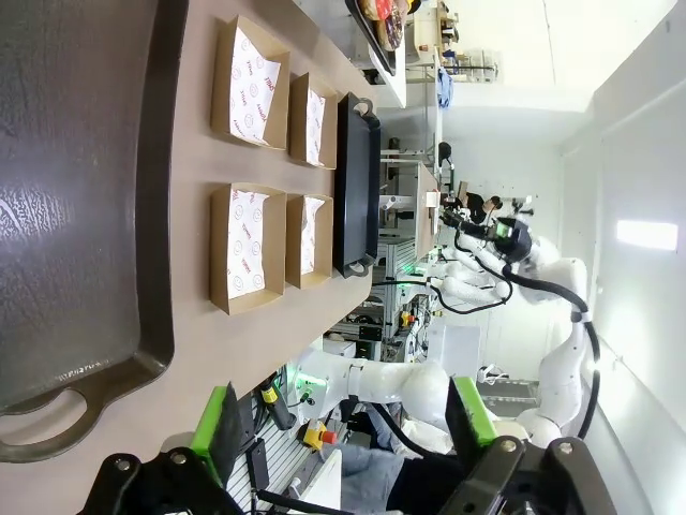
The distance from the camera to pixel (297, 91) comes out to 22.3 inches.
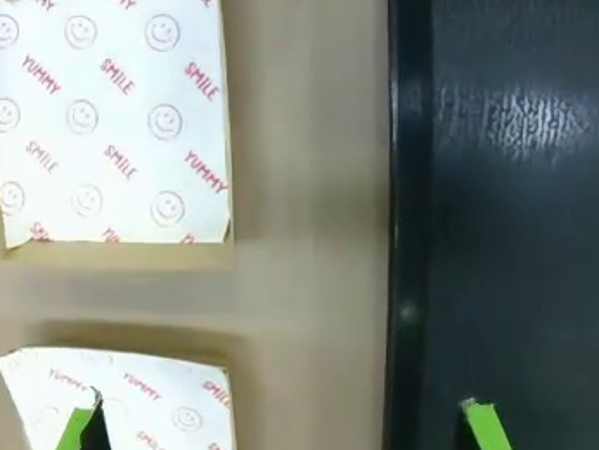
The distance from the camera to pixel (68, 279) comes out to 13.3 inches.
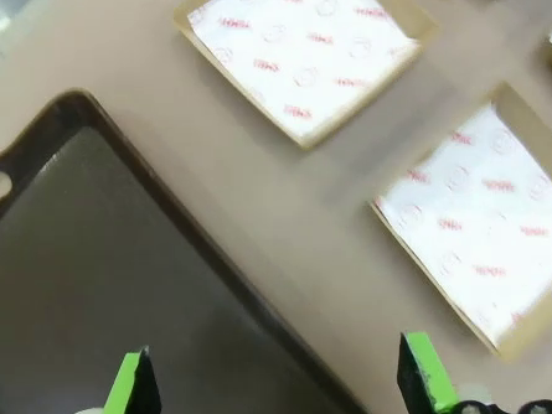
The distance from the camera to pixel (421, 145) comes out to 12.0 inches.
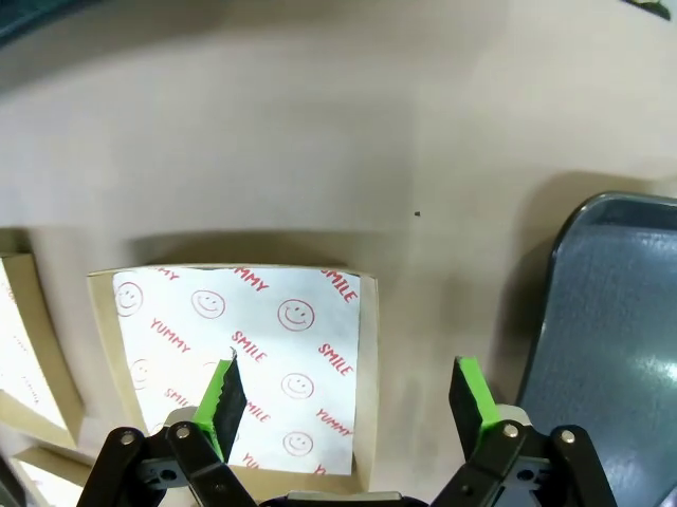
The distance from the camera to pixel (505, 71) comes out to 5.5 inches.
